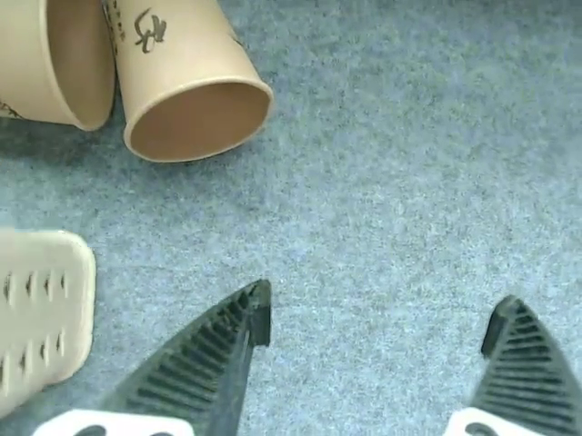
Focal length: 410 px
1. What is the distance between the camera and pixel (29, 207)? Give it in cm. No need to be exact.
23
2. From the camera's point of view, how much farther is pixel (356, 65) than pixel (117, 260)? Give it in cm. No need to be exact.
5
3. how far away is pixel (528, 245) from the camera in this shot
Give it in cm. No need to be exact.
28
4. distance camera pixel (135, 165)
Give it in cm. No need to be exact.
24
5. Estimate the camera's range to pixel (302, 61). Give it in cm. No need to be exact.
27
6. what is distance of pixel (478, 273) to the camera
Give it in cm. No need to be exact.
27
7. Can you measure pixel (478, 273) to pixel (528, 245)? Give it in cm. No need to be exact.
4
